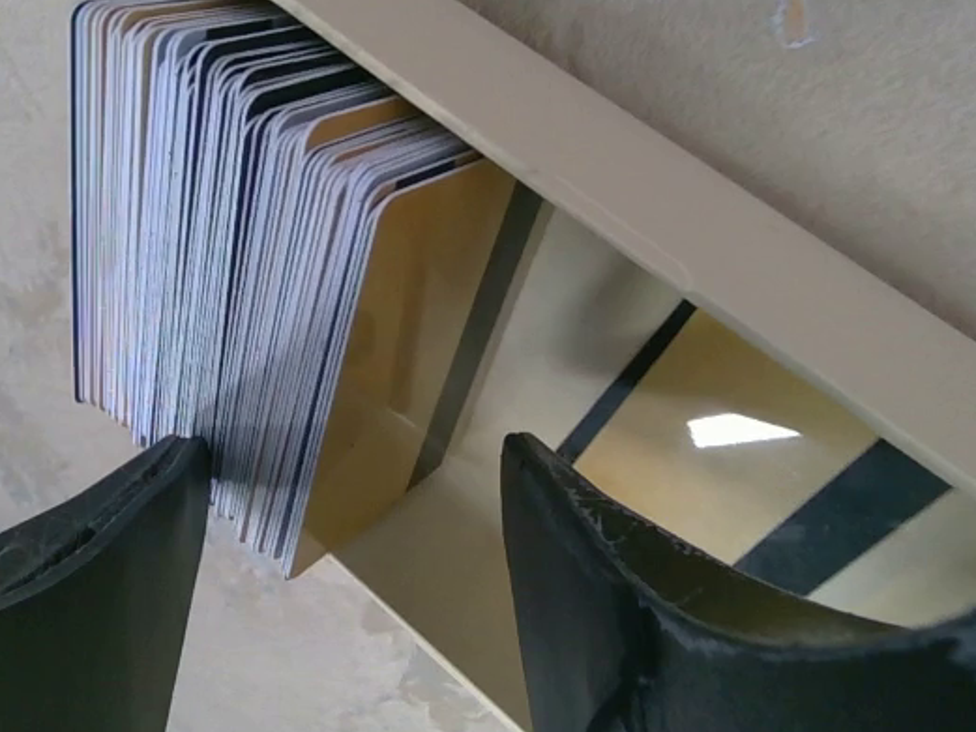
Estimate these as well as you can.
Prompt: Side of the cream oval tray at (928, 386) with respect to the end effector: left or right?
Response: right

